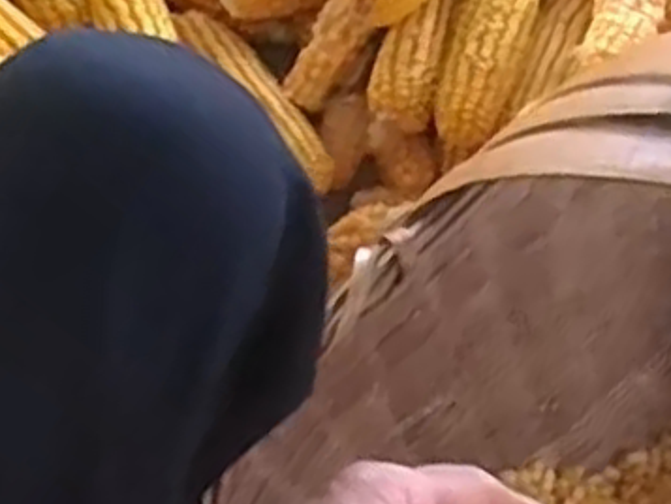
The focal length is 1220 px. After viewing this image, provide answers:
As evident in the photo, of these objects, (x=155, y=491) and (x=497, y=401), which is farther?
(x=497, y=401)

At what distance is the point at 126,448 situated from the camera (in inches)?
12.97

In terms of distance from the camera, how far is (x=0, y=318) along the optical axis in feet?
1.025

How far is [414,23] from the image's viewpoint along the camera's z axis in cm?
80.7

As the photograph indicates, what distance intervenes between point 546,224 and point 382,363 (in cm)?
11.3

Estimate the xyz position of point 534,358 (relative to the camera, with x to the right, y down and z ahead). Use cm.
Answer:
(11.2, 6.0, 68.3)

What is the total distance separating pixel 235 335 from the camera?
13.93 inches

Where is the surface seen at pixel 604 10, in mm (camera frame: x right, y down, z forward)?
(170, -153, 760)

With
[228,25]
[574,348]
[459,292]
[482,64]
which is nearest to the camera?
[459,292]

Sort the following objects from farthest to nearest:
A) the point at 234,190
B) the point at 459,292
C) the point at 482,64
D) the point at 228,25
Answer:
the point at 228,25 > the point at 482,64 > the point at 459,292 > the point at 234,190

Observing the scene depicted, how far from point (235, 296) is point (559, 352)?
382 mm

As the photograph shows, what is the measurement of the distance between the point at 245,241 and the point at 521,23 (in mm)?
500

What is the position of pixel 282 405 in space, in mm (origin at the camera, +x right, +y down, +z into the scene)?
(-16, 48, 387)

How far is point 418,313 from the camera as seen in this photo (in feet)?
1.960

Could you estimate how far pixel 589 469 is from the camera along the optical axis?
2.308ft

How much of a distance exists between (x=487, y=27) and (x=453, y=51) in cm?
2.7

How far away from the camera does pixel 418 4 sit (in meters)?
0.795

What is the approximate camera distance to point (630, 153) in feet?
1.355

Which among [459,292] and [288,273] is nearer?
[288,273]

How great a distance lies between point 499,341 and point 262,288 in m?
0.327

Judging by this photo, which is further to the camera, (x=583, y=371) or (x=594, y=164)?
(x=583, y=371)

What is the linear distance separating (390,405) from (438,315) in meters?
0.052

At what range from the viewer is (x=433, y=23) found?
803mm
